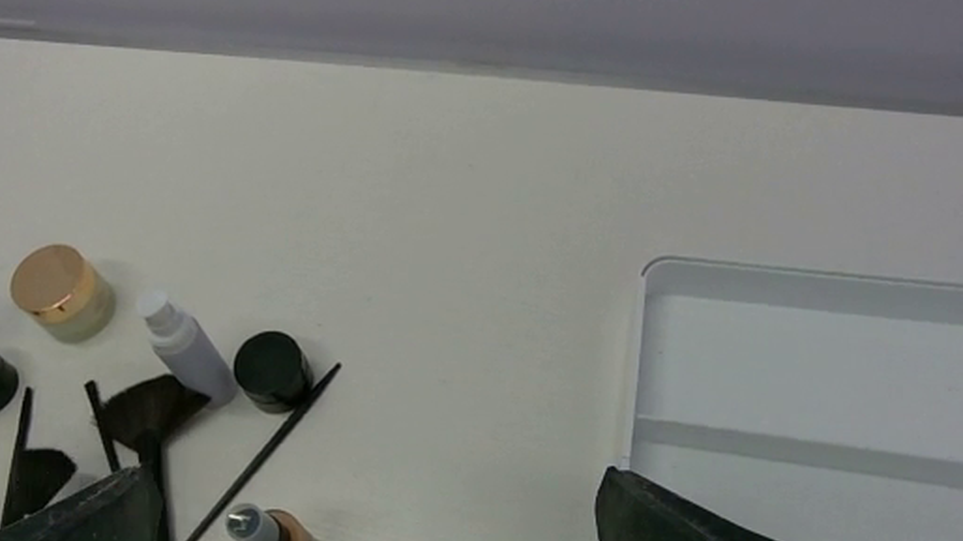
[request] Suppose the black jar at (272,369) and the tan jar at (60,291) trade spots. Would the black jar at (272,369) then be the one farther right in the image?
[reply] No
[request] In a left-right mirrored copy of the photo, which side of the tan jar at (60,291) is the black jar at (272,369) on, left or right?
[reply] Left
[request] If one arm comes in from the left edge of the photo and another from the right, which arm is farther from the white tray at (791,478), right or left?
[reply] Left
